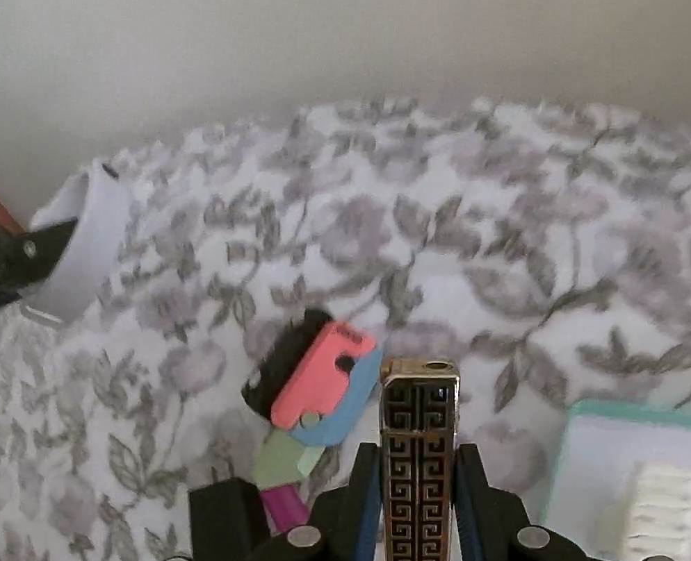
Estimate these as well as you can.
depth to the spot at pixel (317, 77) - 19.3 inches
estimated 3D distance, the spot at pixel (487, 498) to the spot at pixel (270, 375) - 6.9 inches
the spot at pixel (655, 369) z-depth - 7.5 inches
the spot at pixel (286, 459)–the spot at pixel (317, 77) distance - 17.4 inches
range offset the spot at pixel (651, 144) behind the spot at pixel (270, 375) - 2.2 inches
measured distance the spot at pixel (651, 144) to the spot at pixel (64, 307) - 16.6 inches
